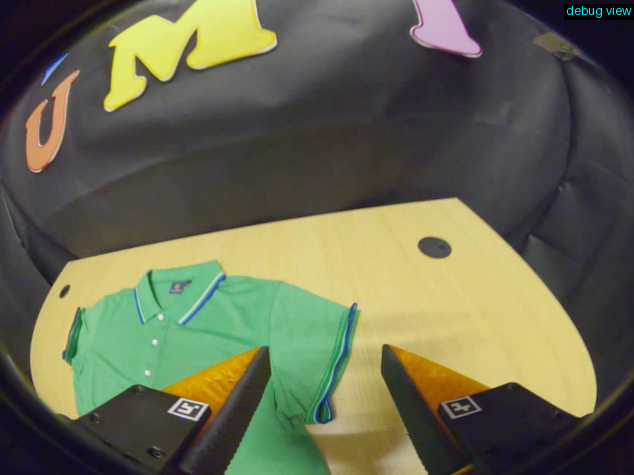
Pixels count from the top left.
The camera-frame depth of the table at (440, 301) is 25.3 cm.
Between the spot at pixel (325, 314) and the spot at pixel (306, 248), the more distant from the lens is the spot at pixel (306, 248).
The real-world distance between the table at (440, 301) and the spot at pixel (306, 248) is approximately 21.8 cm.
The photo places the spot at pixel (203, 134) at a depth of 32.2 cm.
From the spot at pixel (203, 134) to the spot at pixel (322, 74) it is 21.6 cm.
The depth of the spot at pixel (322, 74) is 28.0 cm.
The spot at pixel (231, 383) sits 9.0 cm from the camera.
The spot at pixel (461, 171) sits 41.2 cm from the camera.
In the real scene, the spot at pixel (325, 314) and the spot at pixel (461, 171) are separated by 41.5 cm, point to point.
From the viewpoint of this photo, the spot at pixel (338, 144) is 36.7 cm away.
